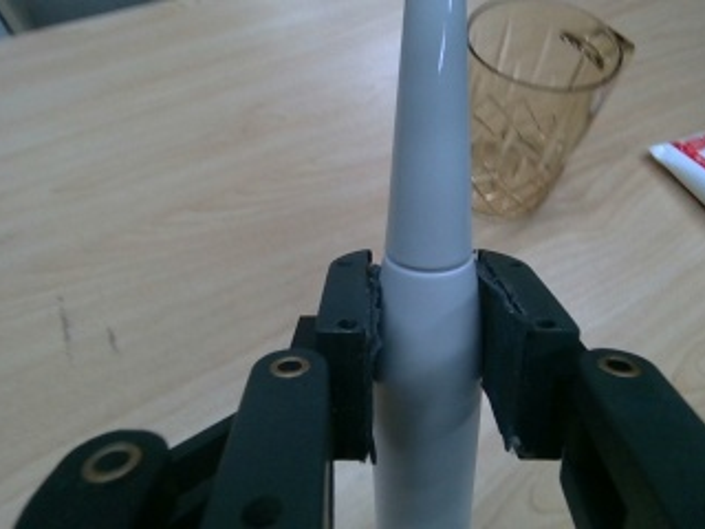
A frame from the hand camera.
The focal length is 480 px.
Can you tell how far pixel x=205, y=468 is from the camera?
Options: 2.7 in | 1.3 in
2.7 in
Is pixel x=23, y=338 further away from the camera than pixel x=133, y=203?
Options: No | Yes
No
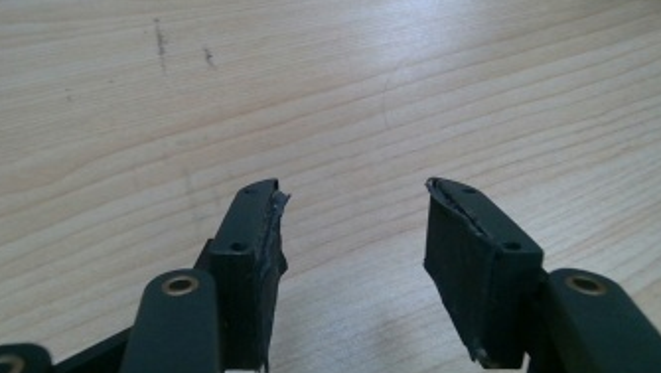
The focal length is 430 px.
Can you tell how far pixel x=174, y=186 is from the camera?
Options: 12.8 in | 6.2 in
6.2 in
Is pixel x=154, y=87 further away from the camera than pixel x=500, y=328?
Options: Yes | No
Yes
